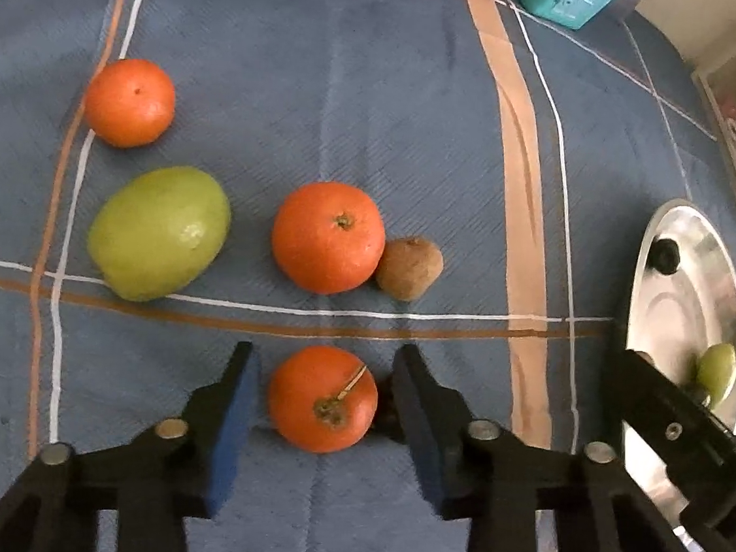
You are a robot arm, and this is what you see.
Question: Scanning the image column by column from left to right, which do you reach first, the small orange at column 128, row 102 or the stemmed orange at column 323, row 398?
Answer: the small orange

Question: If a laser dot intended for the green mango fell on the brown kiwi, would the dot be off to the left or right of where it should be?
Answer: right

Question: Turn the photo upside down with a half-turn. Is the stemmed orange at column 323, row 398 then to the left or right of the green mango?
Answer: left

Question: Reading the photo row by row from the top, which of the brown kiwi or the small orange at column 128, row 102 would you reach first?
Answer: the small orange

Question: From the camera's perspective, is 'to the left of the brown kiwi' a wrong description of where the small orange at column 128, row 102 is?
Answer: no

